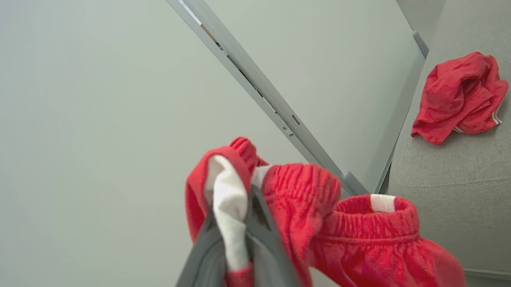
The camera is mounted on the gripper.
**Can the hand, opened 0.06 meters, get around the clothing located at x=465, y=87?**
no

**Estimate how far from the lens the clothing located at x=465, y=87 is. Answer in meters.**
0.410 meters

